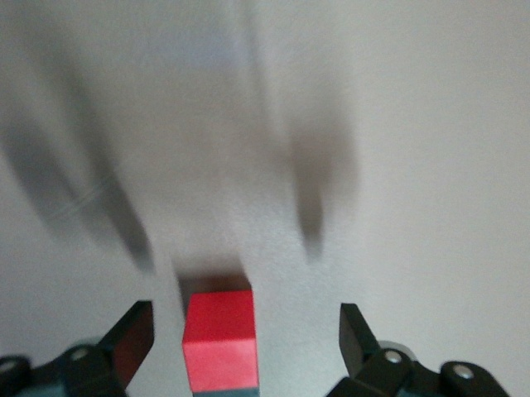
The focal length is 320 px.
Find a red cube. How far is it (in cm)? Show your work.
Location: (219, 349)
Edges: (182, 344), (255, 338)
Size in the image = √((255 - 182)² + (344 - 338)²) = 73 px
True size ≈ 3.2 cm
Distance = focal length · true size / size in the image = 320 · 3.2 / 73 = 14.0 cm
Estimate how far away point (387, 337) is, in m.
0.20
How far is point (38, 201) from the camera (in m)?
0.15
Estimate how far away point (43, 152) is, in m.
0.14
